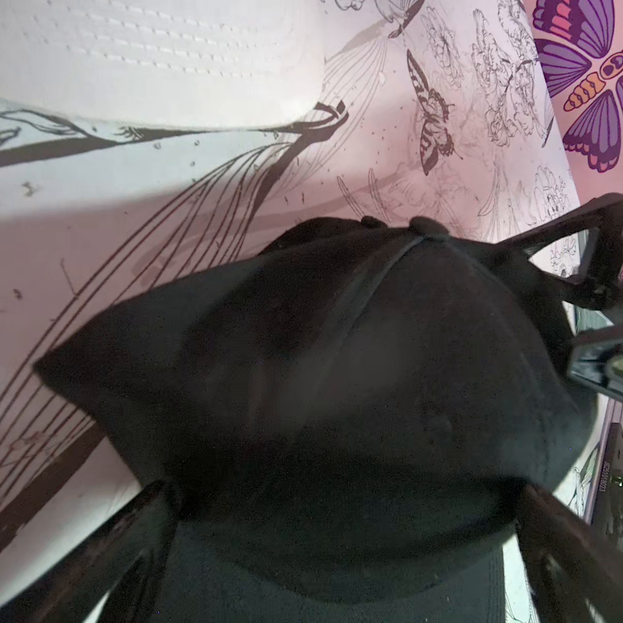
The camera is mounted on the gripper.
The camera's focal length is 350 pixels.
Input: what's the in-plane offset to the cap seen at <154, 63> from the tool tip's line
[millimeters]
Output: Left: 64 mm, then up: 103 mm
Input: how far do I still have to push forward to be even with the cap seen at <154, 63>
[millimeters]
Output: 76 mm
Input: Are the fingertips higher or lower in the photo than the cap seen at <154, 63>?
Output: Lower
